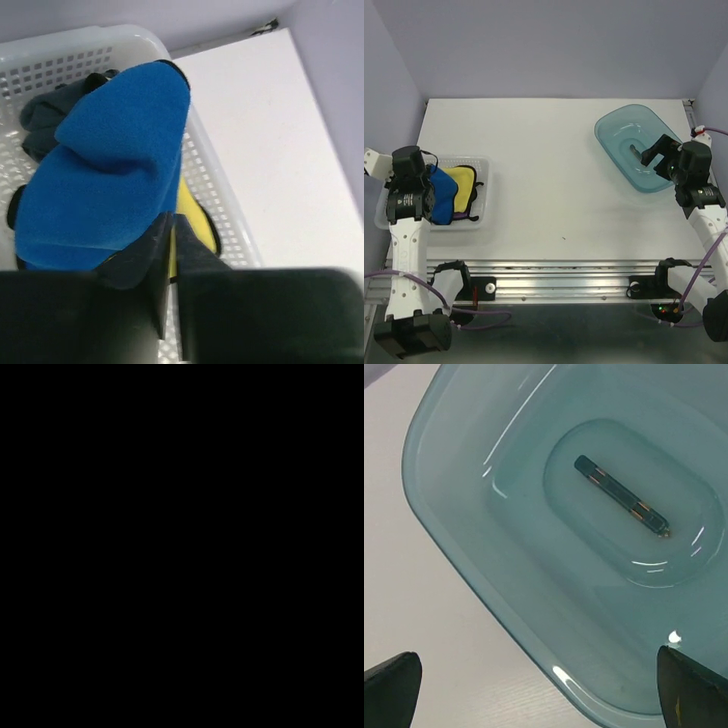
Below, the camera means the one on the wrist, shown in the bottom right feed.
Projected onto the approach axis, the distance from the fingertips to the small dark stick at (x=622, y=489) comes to 223 millimetres.
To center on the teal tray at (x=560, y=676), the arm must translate right.
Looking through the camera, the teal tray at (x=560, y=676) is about 278 millimetres away.
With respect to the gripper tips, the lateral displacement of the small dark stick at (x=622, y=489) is 68 millimetres right.
